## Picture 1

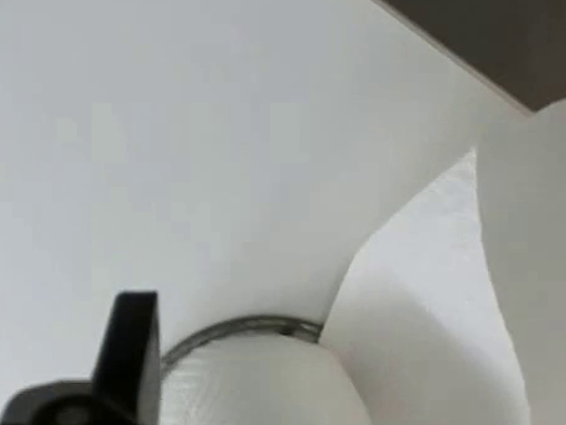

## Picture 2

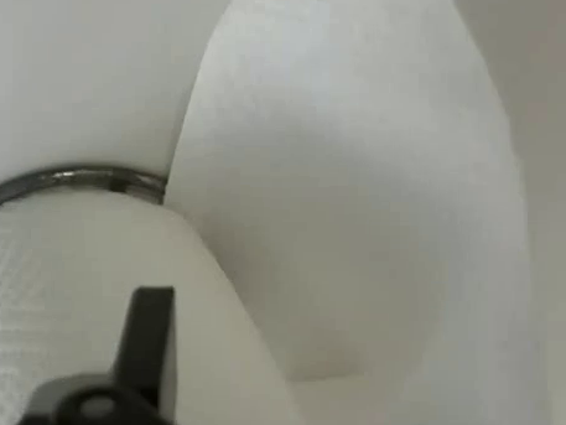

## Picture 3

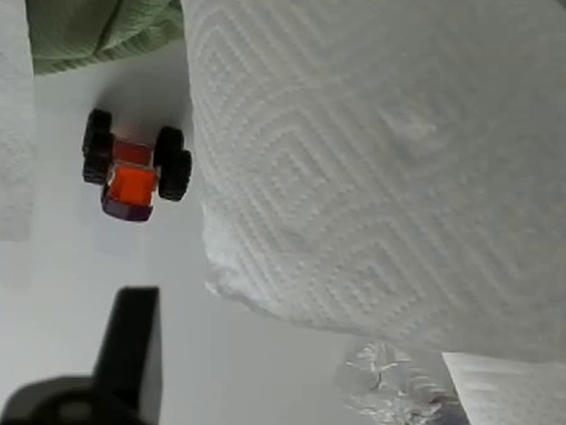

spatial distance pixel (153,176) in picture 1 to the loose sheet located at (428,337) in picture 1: 16.1 cm
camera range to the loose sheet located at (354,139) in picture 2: 30.1 cm
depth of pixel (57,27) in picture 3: 41.2 cm
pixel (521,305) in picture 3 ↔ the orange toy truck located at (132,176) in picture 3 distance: 23.9 cm
